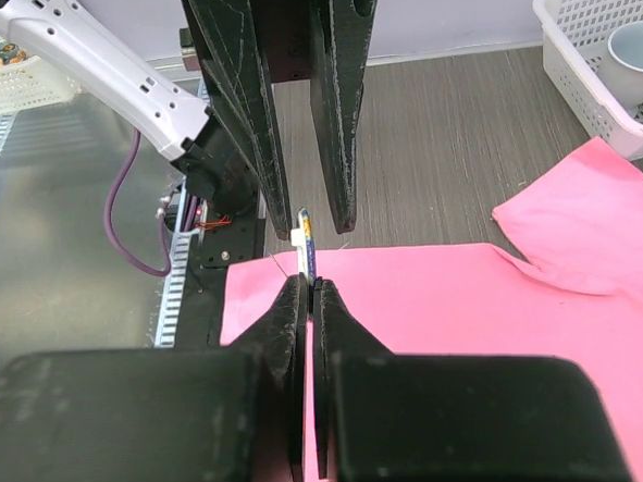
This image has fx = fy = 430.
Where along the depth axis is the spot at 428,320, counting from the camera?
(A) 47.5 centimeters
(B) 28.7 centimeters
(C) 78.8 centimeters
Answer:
A
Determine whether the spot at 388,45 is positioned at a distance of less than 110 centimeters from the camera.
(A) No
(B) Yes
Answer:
B
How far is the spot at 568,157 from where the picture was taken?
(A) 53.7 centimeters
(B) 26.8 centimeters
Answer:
A
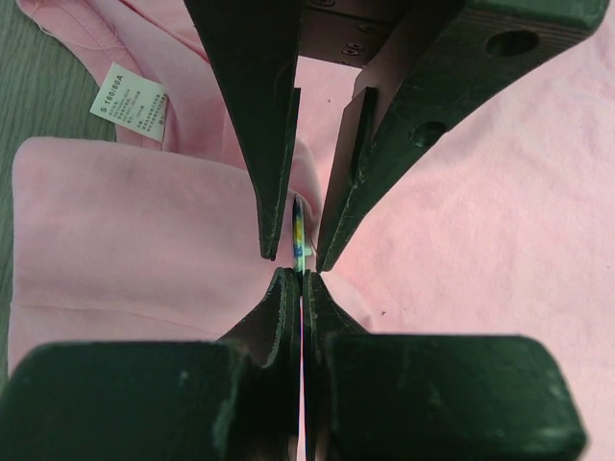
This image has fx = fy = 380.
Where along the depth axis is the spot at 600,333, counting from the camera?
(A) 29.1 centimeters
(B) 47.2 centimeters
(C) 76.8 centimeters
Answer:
A
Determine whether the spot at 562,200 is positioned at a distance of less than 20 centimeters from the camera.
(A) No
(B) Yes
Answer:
A
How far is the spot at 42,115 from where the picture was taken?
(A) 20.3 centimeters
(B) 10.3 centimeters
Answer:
A
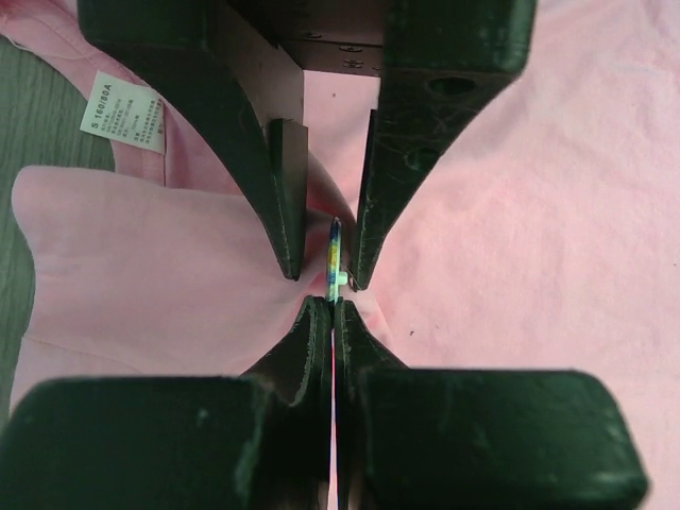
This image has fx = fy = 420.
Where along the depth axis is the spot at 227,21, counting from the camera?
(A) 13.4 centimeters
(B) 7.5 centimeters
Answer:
B
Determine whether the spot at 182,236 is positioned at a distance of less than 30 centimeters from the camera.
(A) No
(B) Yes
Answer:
B
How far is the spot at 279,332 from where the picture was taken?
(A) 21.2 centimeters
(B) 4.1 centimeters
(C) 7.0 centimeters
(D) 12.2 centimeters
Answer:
A
